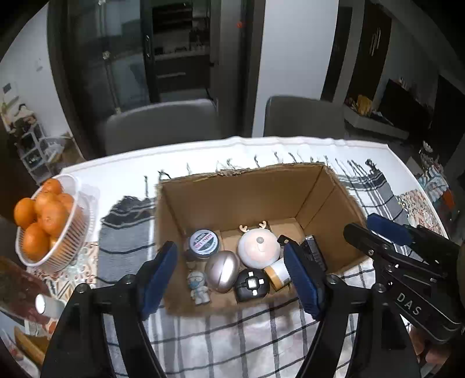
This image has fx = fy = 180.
> Planning a pinch grasp: is the silver egg-shaped case at (x=222, y=270) narrower than the 8.8 cm finger gap? True or false?
True.
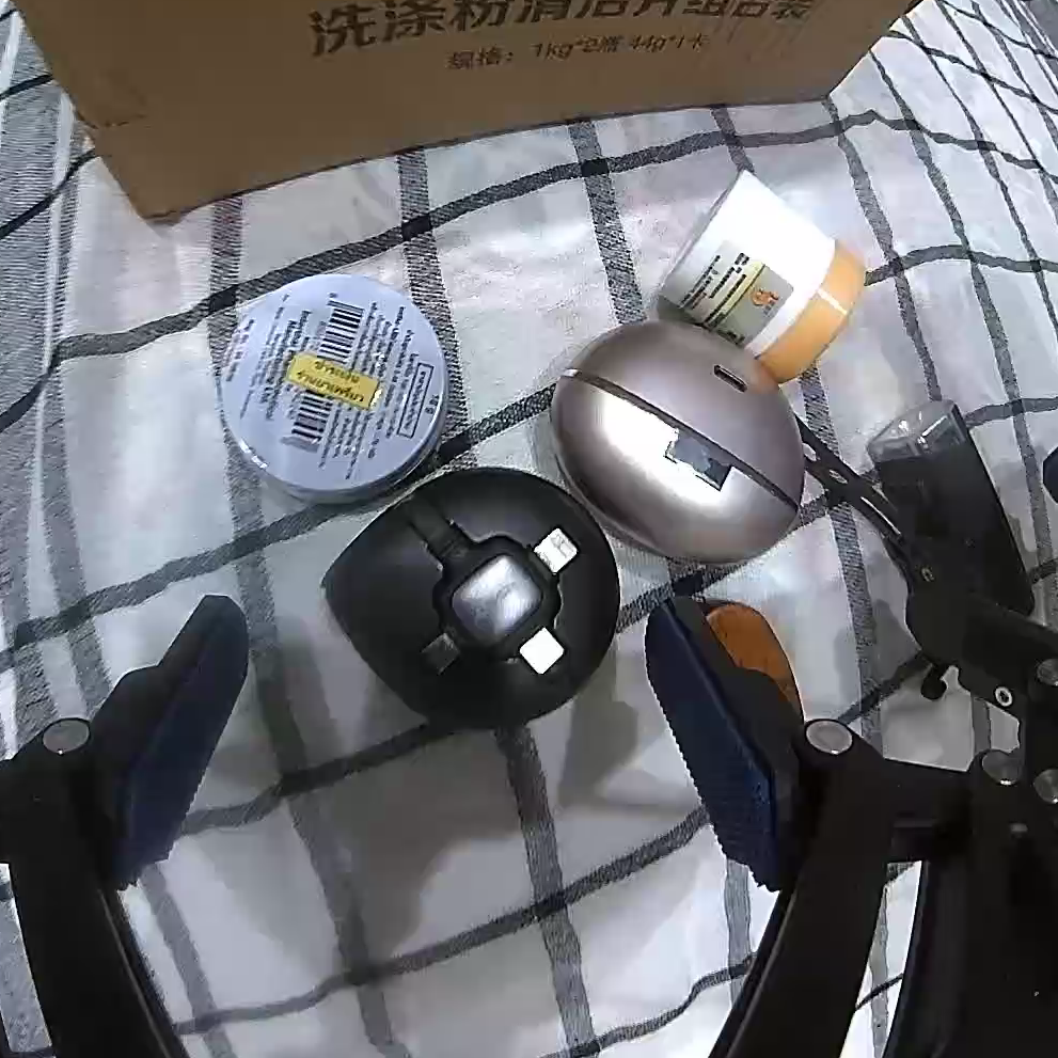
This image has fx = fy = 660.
> Planning a pinch grasp: is the round blue tin at (x=334, y=390) narrower than the 2.6 cm finger gap? True or false?
False.
